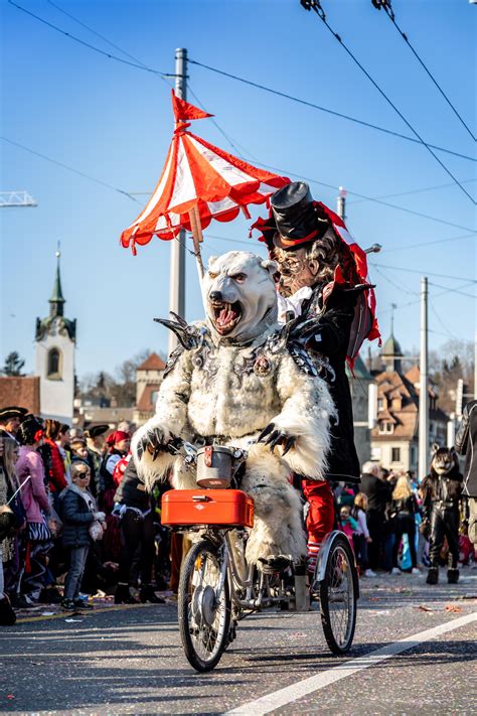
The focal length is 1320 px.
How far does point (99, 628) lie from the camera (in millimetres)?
9586

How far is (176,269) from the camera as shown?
18.7m

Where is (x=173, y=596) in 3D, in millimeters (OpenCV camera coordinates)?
(-661, 2429, 13406)

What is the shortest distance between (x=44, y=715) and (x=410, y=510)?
15.1m

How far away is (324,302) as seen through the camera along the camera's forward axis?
28.8 ft

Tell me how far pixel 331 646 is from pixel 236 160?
18.2 feet

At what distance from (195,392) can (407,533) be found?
13.2 metres

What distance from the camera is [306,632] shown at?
911 centimetres

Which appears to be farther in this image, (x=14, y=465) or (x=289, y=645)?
(x=14, y=465)

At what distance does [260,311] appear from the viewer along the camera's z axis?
7.75 m

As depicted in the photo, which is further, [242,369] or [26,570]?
[26,570]

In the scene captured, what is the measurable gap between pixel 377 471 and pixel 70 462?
7.32 metres

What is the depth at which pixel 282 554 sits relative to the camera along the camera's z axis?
7.37 meters

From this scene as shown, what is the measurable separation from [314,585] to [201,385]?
1327 millimetres

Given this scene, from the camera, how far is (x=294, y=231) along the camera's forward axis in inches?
368

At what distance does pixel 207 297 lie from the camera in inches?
307

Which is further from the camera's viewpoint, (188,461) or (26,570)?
(26,570)

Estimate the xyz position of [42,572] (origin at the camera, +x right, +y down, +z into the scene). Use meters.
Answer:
(-1.82, 2.00, 12.25)

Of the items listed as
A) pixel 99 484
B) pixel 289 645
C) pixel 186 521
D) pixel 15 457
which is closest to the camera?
pixel 186 521

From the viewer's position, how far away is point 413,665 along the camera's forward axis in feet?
23.9

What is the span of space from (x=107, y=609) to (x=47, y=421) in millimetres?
2988

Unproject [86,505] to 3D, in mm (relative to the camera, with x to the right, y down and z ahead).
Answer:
(-1395, 1345, 12047)

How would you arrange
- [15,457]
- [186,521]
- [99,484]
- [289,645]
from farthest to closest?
[99,484] → [15,457] → [289,645] → [186,521]
